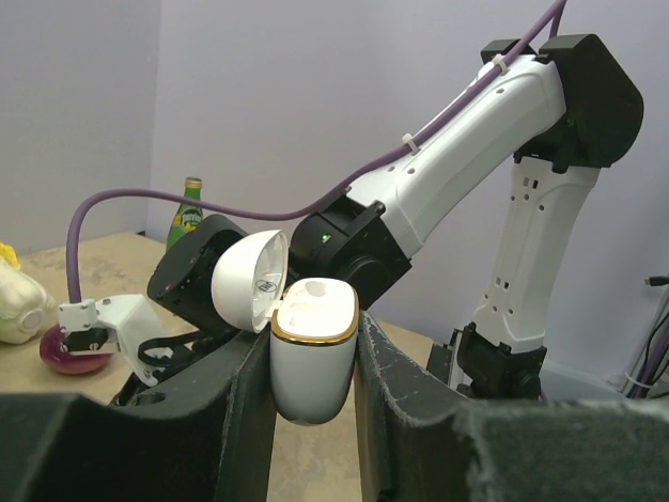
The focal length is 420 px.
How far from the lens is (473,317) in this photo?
46.1 centimetres

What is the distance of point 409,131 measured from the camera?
2.393 ft

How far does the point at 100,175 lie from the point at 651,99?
3.133 feet

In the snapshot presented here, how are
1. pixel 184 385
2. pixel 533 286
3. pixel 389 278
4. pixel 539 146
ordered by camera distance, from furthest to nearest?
pixel 533 286, pixel 539 146, pixel 389 278, pixel 184 385

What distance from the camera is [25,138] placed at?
0.665 m

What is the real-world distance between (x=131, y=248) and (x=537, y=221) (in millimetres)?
754

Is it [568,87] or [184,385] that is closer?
[184,385]

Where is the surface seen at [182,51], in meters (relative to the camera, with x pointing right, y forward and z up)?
(-0.311, 0.851, 0.406)

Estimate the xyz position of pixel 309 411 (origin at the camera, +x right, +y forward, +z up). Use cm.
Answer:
(-0.6, 10.6, -4.1)

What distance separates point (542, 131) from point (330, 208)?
18.0 centimetres

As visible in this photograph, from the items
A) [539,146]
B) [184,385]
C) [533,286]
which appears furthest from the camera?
[533,286]

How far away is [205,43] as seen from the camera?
2.719 ft

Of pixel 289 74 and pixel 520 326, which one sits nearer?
pixel 520 326

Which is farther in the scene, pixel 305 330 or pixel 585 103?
pixel 585 103

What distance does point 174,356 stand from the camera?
302 millimetres

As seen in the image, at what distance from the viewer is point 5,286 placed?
0.483m

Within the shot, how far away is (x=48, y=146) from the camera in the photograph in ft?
2.313

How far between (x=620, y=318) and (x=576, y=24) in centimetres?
47.0

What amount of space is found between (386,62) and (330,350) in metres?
0.713

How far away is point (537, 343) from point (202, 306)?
0.347 metres

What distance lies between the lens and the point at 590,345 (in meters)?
0.701

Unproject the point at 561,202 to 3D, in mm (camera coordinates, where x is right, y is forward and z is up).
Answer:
(206, 373, 44)

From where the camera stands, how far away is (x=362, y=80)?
2.425 feet
